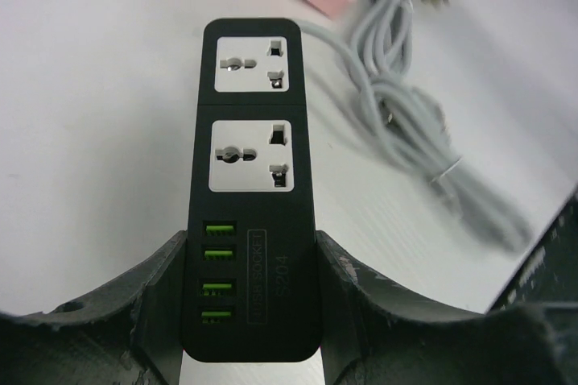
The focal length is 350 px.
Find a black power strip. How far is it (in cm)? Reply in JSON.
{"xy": [250, 313], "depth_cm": 12.2}
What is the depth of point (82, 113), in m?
0.227
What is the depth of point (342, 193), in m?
0.260
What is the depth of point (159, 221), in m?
0.218
